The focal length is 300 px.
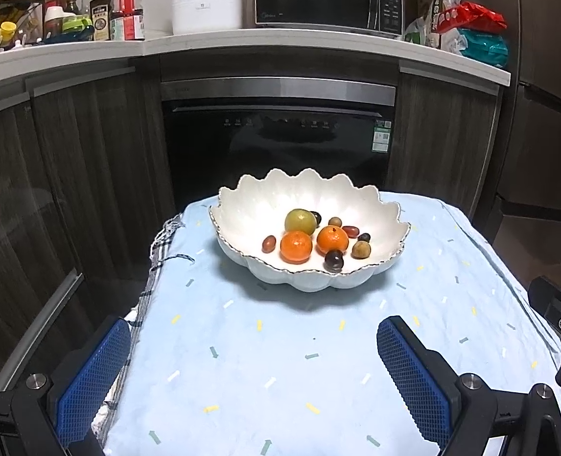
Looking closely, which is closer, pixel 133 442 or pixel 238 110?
pixel 133 442

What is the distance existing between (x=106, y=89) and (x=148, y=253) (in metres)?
0.450

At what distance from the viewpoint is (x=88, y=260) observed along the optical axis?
0.488 m

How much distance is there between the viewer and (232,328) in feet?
1.041

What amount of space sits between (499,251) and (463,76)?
1.665 ft

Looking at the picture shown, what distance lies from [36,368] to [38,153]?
0.340 metres

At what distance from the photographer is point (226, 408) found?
234 mm

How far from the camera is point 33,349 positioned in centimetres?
31.6

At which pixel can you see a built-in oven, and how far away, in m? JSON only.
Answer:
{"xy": [277, 134], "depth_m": 0.719}

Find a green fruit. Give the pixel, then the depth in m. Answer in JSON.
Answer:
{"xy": [300, 221], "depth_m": 0.433}

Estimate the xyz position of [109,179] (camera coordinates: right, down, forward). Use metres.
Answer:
(-0.358, -0.105, 0.551)

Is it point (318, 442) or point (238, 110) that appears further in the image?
point (238, 110)

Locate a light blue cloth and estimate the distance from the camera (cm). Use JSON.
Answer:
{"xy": [282, 365], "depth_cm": 28.2}

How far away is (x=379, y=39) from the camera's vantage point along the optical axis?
0.548 m

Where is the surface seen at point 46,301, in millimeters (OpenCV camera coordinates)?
(-377, 121, 367)

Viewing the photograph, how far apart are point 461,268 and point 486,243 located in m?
0.126

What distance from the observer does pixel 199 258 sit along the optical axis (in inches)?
16.48

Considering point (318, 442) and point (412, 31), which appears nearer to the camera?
point (318, 442)

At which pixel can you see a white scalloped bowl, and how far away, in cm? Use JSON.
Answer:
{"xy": [375, 213], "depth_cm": 47.5}

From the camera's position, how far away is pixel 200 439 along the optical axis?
0.204 meters

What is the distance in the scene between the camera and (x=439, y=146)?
2.311 ft
